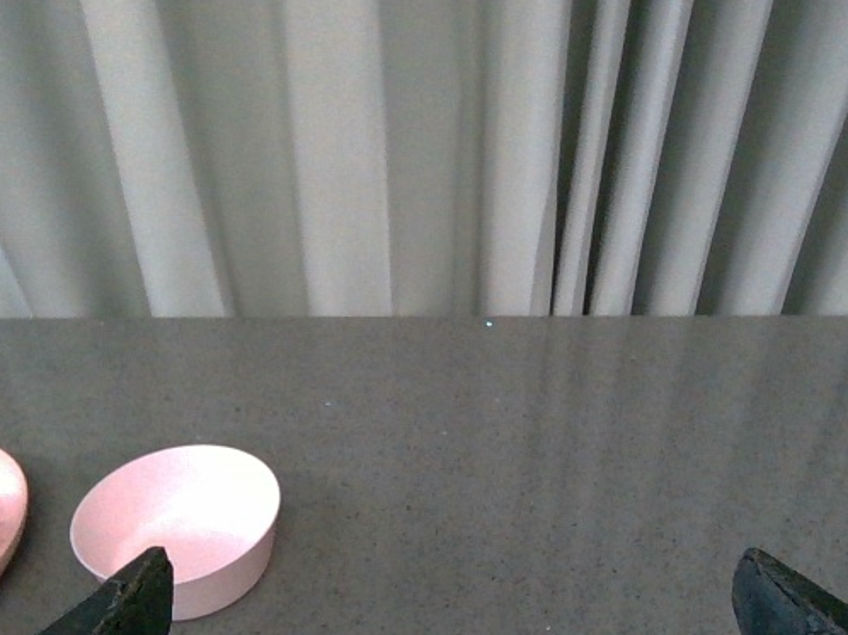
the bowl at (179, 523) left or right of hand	left
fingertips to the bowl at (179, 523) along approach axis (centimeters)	27
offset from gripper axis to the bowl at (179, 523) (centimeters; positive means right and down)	[-15, 21]
